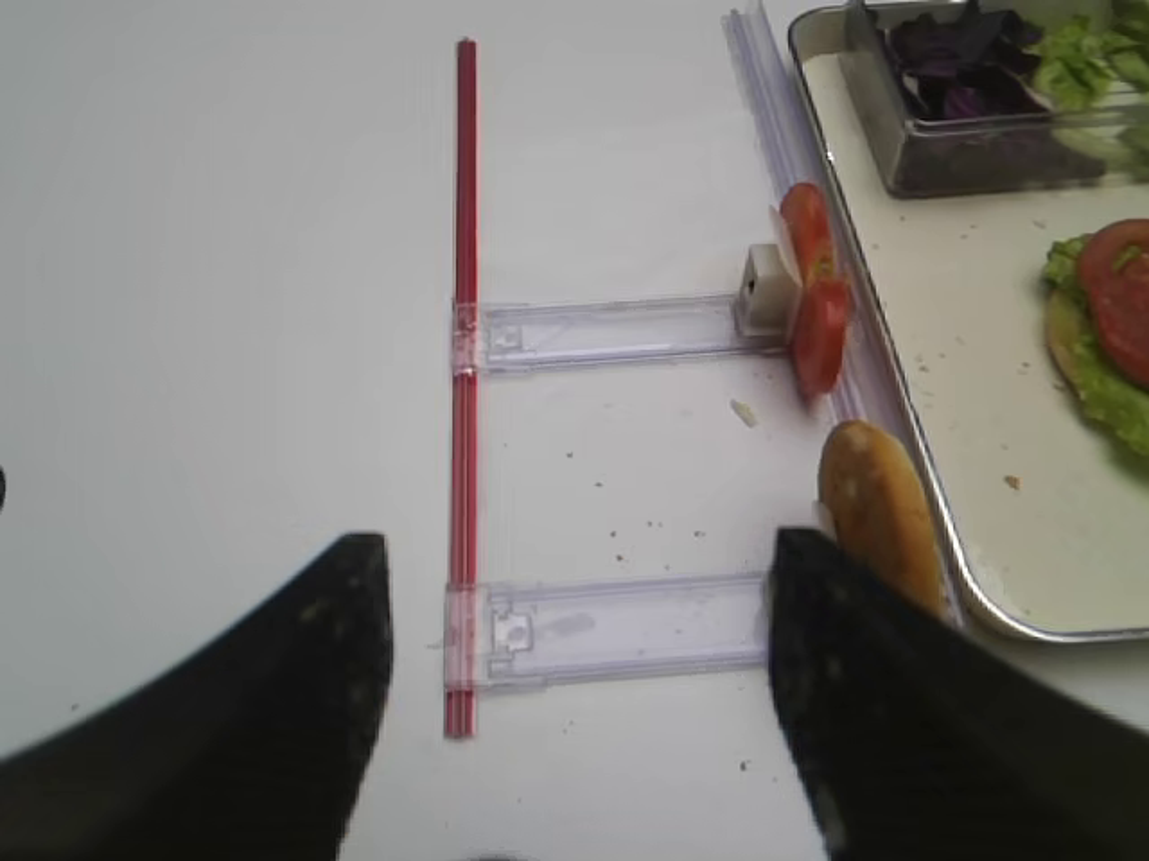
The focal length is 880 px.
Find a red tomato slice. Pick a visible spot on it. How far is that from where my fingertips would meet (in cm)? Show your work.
Where the fingertips would meet: pixel (584, 591), depth ≈ 12.1 cm
Red tomato slice: pixel (823, 313), depth ≈ 34.6 cm
Forward = object depth - fingertip depth = 34.6 - 12.1 = 22.5 cm
Right of the fingertips ≈ 9.6 cm
Down from the fingertips ≈ -5.8 cm
Straight-line distance = √(forward² + right² + down²) = √(22.5² + 9.6² + (-5.8)²) = 25.1 cm
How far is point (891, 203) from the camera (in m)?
0.449
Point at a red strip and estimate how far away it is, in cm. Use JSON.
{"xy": [464, 413], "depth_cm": 38.7}
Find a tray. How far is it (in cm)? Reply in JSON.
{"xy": [1047, 547], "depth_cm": 34.4}
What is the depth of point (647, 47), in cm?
52.7
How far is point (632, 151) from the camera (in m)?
0.478
